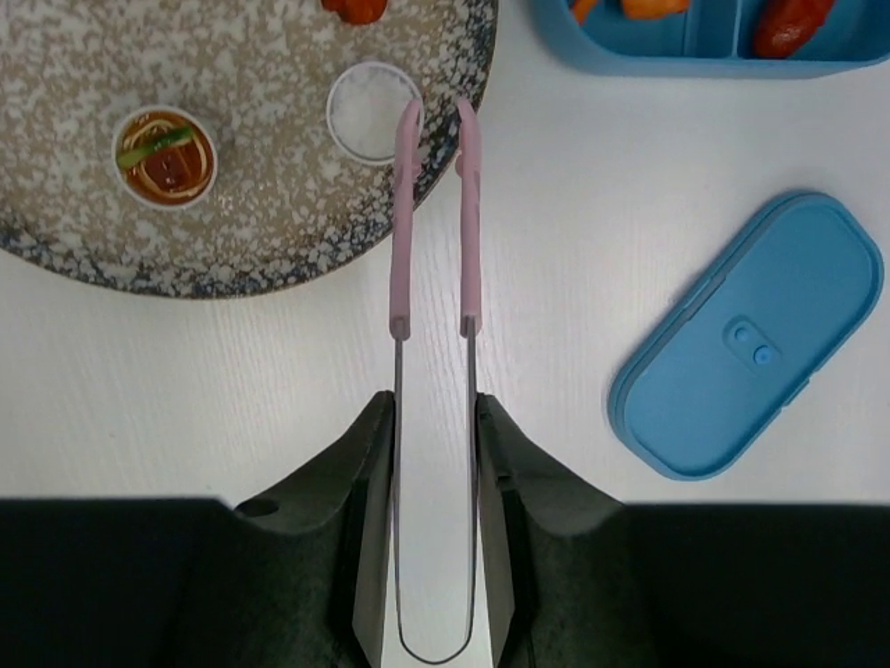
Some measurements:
Give an estimate of the overall length of the lid @ <796, 281>.
A) 88 mm B) 382 mm C) 794 mm D) 184 mm
=> D
Range to the speckled plate?
A) 140 mm B) 261 mm
=> B
